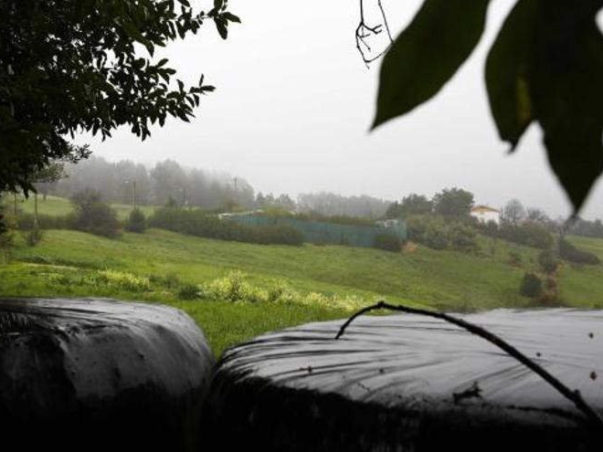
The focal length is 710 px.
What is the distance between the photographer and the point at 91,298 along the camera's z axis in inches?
109

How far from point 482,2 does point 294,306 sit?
19.4 m

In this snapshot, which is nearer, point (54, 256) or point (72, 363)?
point (72, 363)

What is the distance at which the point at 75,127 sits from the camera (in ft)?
11.6

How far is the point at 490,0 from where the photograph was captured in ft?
0.98

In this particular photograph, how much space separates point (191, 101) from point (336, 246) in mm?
36802

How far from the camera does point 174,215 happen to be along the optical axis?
41467 millimetres

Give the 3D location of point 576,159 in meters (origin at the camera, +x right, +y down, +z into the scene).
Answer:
(0.09, -0.02, 0.24)

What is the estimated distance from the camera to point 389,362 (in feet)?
4.64

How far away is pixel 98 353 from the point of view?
75.5 inches

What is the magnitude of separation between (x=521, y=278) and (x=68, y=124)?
1324 inches

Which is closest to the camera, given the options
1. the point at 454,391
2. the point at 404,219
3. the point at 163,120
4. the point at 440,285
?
the point at 454,391

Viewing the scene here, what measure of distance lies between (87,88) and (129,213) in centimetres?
3923

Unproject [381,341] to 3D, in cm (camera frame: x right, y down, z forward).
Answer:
(19, 27, 165)

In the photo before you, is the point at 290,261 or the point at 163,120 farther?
the point at 290,261

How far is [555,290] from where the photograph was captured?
33596 mm

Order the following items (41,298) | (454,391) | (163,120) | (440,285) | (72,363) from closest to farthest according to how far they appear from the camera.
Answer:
(454,391) < (72,363) < (41,298) < (163,120) < (440,285)

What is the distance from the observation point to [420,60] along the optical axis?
29 centimetres

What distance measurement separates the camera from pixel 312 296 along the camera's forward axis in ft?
68.7

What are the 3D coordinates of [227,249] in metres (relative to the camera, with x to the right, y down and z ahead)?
(-3.99, 1.29, 38.25)

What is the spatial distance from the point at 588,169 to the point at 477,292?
35161mm

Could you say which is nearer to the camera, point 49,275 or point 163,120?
point 163,120

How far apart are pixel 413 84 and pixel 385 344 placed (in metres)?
1.36
